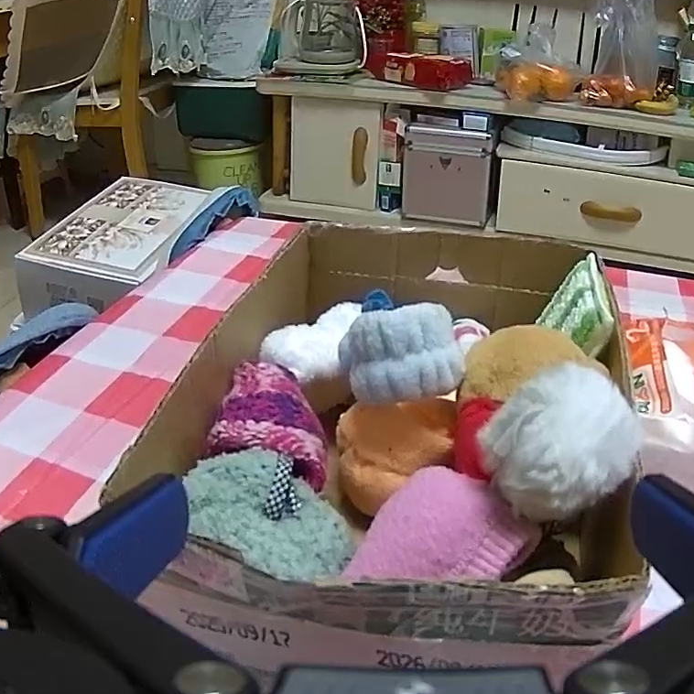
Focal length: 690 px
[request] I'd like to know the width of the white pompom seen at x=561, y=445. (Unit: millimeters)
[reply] 62mm
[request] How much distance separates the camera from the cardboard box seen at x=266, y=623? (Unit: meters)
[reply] 0.233m
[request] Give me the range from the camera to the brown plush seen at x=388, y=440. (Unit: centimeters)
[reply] 33.4cm
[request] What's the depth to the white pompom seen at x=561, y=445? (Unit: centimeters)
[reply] 25.4cm
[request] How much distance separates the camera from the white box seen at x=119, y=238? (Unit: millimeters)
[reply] 700mm
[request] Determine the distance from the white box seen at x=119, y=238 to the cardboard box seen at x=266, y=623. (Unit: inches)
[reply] 22.6in
